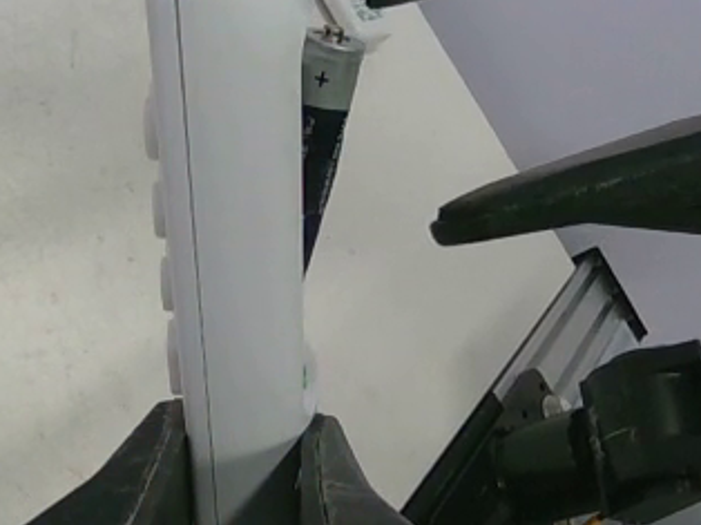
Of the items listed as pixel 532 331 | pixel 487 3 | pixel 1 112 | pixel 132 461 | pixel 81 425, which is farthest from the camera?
pixel 487 3

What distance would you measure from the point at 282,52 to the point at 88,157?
335 millimetres

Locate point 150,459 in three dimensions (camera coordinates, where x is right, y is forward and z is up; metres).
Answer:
(-0.026, 0.110, -0.025)

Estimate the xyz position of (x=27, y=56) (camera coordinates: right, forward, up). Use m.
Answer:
(-0.154, 0.413, 0.098)

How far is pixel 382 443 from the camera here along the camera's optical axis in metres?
0.490

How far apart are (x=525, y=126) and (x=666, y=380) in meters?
0.355

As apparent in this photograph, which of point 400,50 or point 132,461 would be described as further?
point 400,50

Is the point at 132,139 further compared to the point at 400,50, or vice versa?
the point at 400,50

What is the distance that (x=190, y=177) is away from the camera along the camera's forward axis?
10.5cm

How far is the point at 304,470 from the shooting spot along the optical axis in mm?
114

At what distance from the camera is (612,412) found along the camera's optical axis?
48.6cm

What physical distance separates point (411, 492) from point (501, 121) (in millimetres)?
398

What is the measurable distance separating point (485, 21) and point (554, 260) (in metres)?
0.208

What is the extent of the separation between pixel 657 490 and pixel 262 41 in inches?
16.85

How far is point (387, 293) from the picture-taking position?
551 mm

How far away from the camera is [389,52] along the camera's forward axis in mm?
681

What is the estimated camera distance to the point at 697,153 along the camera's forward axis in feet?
0.406

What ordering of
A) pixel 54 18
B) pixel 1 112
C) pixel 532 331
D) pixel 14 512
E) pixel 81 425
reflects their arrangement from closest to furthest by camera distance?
pixel 14 512 → pixel 81 425 → pixel 1 112 → pixel 54 18 → pixel 532 331

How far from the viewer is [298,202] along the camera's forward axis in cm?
11.4

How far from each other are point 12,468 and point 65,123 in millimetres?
171

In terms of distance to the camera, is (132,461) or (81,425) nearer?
(132,461)

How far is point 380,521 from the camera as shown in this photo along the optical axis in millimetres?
94

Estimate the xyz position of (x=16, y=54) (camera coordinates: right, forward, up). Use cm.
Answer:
(-15.7, 40.9, 9.8)
